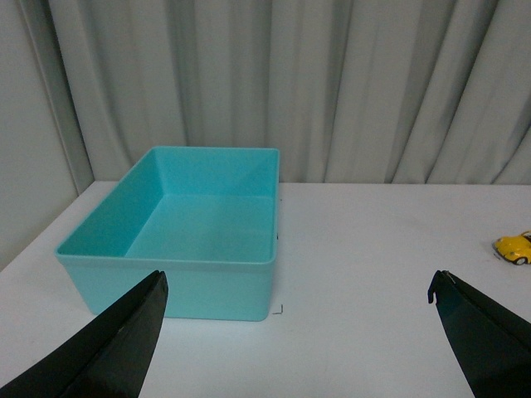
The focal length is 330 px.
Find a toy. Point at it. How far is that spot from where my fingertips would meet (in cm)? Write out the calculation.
Where the fingertips would meet: pixel (294, 273), depth ~ 10.2 cm
Toy: pixel (514, 246), depth ~ 49.5 cm
Forward = object depth - fingertip depth = 49.5 - 10.2 = 39.3 cm
Right of the fingertips ~ 36.8 cm
Down from the fingertips ~ 4.3 cm
Straight-line distance = sqrt(forward**2 + right**2 + down**2) = sqrt(39.3**2 + 36.8**2 + 4.3**2) = 54.0 cm
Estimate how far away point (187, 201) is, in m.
0.63
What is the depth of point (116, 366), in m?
0.07
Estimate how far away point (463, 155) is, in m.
0.65
